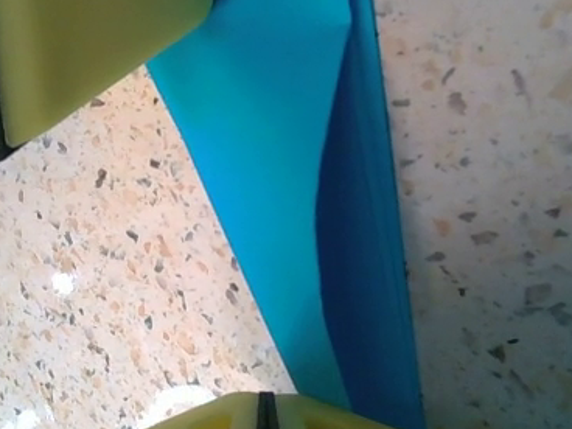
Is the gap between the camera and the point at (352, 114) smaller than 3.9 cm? No
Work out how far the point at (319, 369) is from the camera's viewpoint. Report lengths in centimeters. Its depth is about 9.5 cm.
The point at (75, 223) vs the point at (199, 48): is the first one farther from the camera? Yes
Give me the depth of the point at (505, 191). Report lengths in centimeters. 7.5 cm or so.
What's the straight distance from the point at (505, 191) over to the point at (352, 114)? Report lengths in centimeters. Best guess: 2.2 cm.
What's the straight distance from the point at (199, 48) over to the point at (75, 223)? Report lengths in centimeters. My estimate is 5.0 cm.
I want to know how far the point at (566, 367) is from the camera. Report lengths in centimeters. Approximately 7.6 cm.
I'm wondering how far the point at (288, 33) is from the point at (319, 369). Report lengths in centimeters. About 5.1 cm, straight-line.
